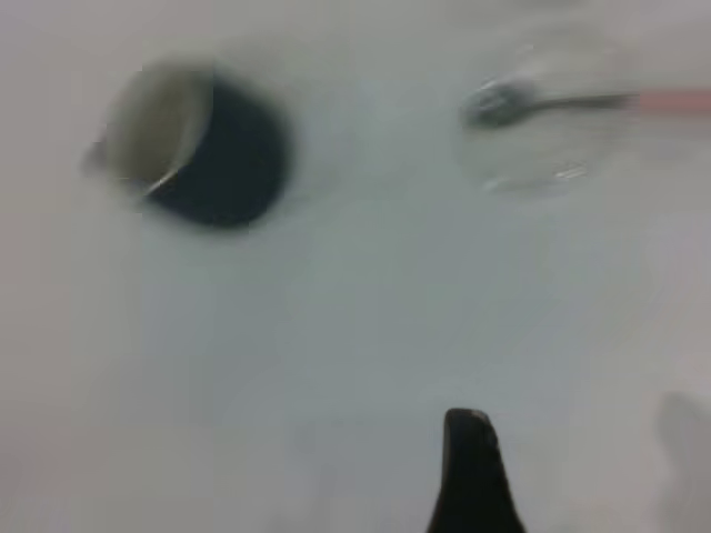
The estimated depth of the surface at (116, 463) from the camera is 48.8 centimetres.
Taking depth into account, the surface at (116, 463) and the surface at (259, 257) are 18.6 centimetres apart.
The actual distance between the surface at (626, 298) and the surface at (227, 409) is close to 25.5 centimetres.
